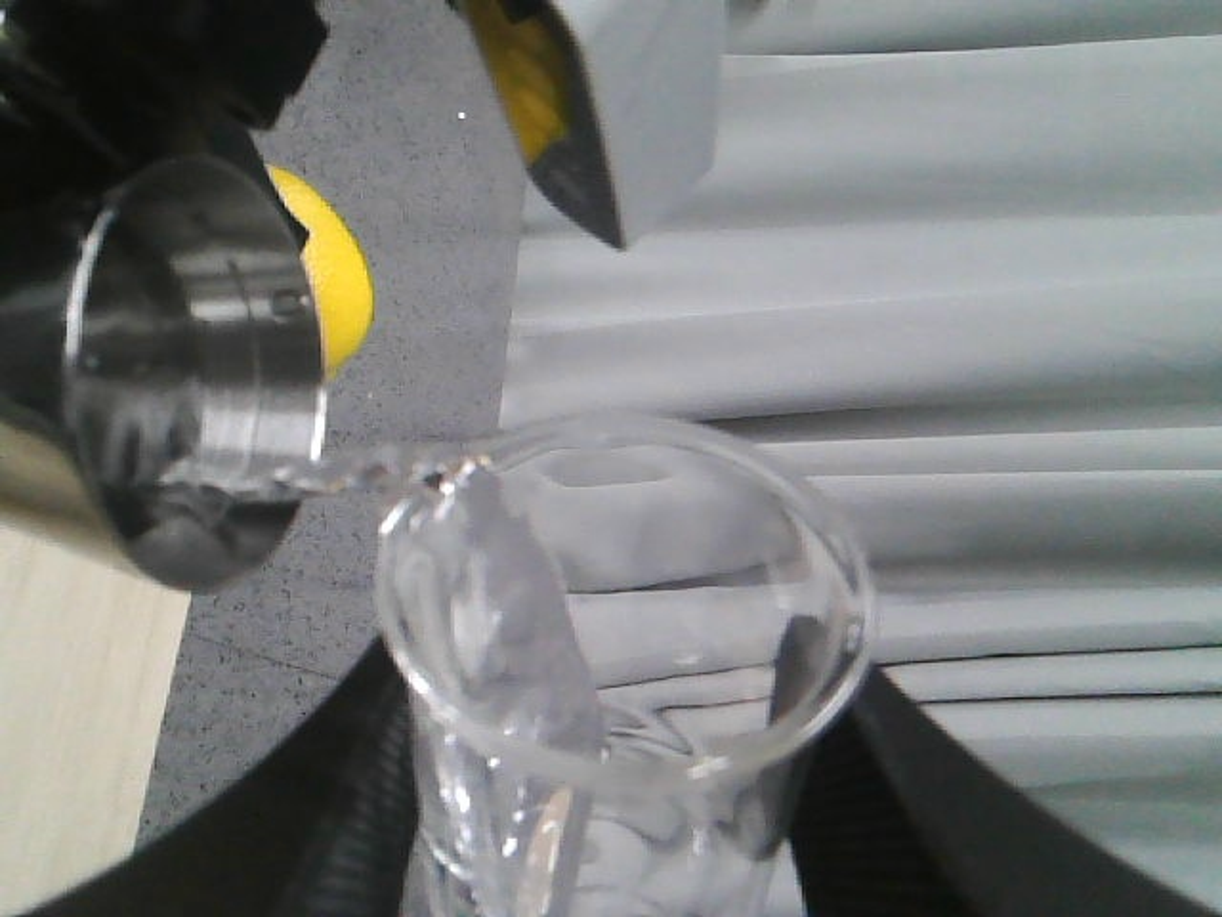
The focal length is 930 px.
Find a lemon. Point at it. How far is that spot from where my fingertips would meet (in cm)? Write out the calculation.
Where the fingertips would meet: at (623, 692), depth ≈ 11.7 cm
Lemon: at (333, 258), depth ≈ 33.6 cm
Ahead = object depth - fingertip depth = 33.6 - 11.7 = 21.9 cm
Right of the fingertips ≈ -10.3 cm
Down from the fingertips ≈ -9.6 cm
Distance = √(ahead² + right² + down²) = √(21.9² + (-10.3)² + (-9.6)²) = 26.0 cm
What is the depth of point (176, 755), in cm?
37.0
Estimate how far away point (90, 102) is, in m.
0.117
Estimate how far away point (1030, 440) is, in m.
0.626
